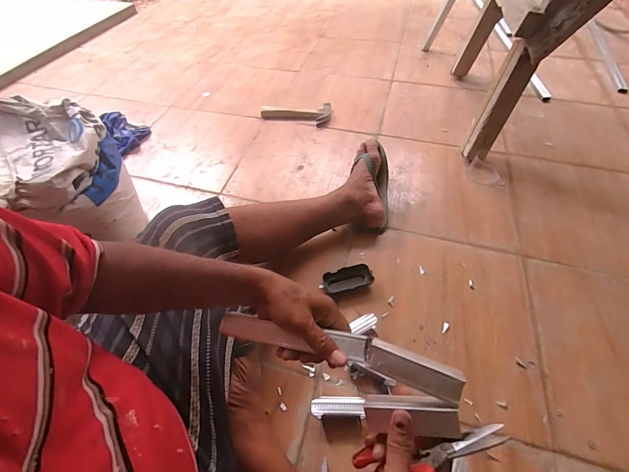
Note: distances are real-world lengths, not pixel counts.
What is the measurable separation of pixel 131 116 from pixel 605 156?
1597 millimetres

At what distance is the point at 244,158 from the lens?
1.02 meters

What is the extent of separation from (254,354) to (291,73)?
3.940 feet

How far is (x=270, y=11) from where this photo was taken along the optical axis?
1.89 meters

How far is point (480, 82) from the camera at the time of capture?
134.1 centimetres

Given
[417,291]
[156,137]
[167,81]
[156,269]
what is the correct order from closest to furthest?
[156,269] < [417,291] < [156,137] < [167,81]

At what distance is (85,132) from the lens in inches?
24.08

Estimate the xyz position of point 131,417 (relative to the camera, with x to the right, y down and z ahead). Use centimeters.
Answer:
(-17.8, 17.4, 31.3)

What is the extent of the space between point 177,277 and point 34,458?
0.709 ft

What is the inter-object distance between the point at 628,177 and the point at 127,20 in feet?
7.95

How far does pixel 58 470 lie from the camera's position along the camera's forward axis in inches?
9.07

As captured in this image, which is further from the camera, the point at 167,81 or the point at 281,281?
the point at 167,81

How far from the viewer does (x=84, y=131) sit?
0.61 m

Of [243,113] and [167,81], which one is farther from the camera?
[167,81]

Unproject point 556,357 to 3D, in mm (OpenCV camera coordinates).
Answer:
(458, 230, 666)

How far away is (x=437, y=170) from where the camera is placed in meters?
0.97

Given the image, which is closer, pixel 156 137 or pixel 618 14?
pixel 156 137

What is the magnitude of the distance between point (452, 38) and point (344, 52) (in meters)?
0.58

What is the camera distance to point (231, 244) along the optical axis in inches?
25.24

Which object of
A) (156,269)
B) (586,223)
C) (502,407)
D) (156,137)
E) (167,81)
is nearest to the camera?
(156,269)

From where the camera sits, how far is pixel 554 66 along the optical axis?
135.4cm

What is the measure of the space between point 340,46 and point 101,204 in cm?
137.7

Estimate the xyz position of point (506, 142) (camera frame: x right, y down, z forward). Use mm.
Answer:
(606, -300, 1066)
